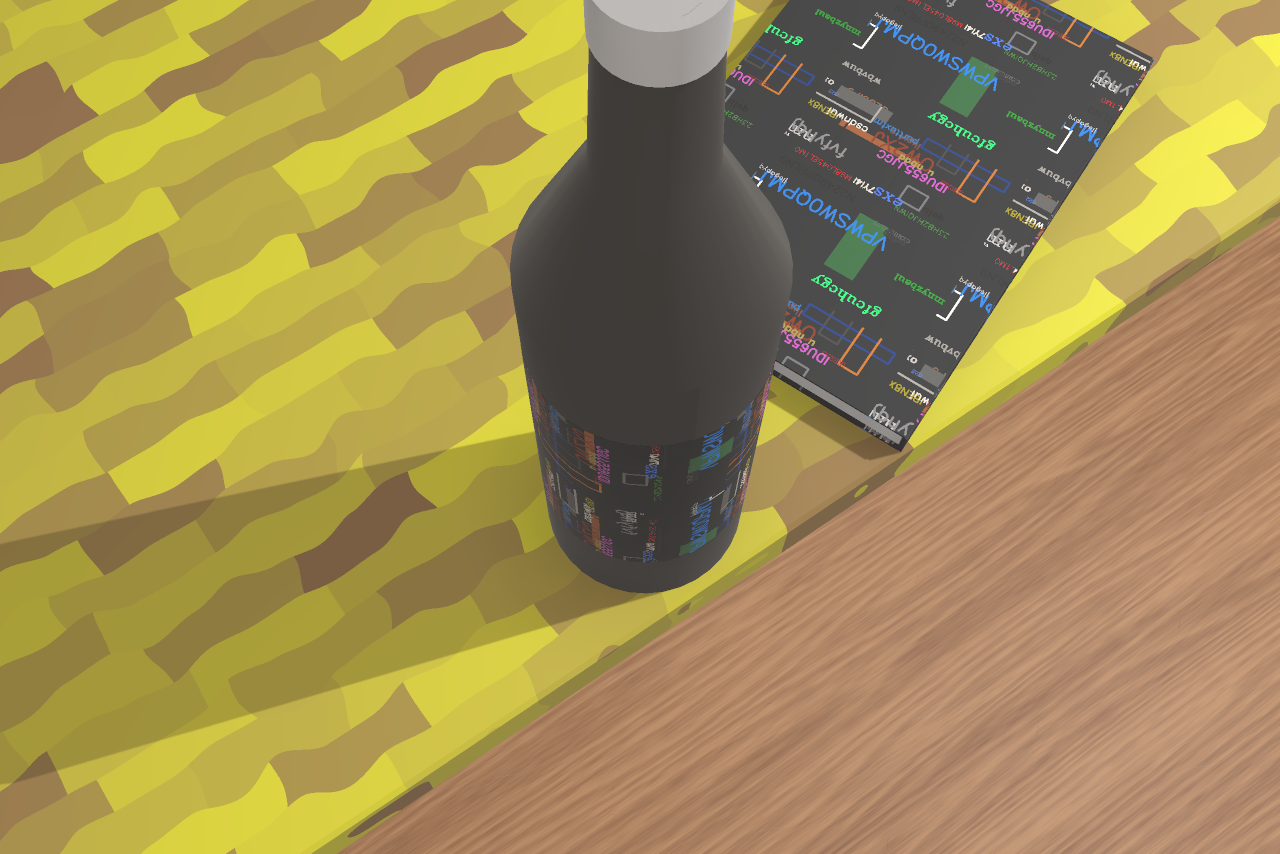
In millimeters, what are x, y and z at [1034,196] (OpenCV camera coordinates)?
(165, -97, 583)

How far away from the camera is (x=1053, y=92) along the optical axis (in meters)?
0.60

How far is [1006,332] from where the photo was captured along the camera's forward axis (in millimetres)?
574

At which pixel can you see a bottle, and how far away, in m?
(650, 304), 0.338 m

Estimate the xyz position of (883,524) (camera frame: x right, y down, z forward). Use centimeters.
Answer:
(25.8, 10.3, 147.2)

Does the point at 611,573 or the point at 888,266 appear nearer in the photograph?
the point at 611,573

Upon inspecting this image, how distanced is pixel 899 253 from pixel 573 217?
26.9 cm

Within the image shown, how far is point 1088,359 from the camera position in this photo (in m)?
1.55

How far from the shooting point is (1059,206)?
58.6 centimetres

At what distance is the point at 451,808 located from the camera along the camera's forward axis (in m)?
1.36

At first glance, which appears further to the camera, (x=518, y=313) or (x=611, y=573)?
(x=611, y=573)

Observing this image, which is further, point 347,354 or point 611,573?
point 347,354

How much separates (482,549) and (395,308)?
0.368 feet

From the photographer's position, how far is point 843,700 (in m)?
1.40

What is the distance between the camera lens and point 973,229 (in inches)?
22.68

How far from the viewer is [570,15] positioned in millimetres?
635

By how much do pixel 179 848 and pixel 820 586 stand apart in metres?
1.02

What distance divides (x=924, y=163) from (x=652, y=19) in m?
0.35
